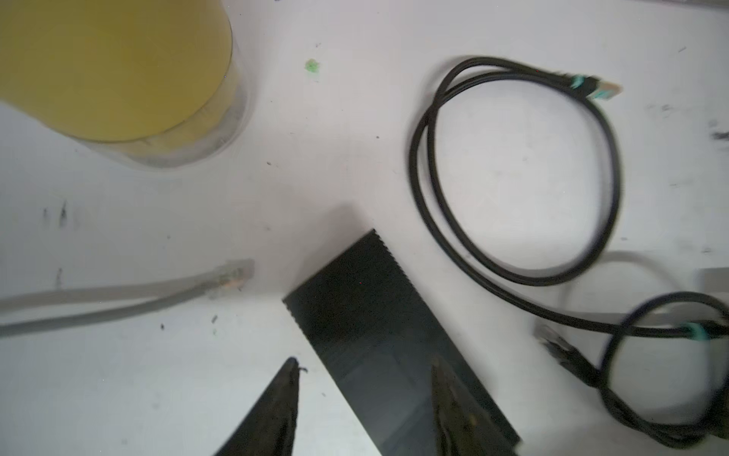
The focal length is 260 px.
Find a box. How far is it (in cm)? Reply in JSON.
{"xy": [370, 315], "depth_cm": 14.7}
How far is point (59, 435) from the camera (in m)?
0.140
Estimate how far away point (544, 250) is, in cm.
20.0
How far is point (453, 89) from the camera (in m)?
0.208
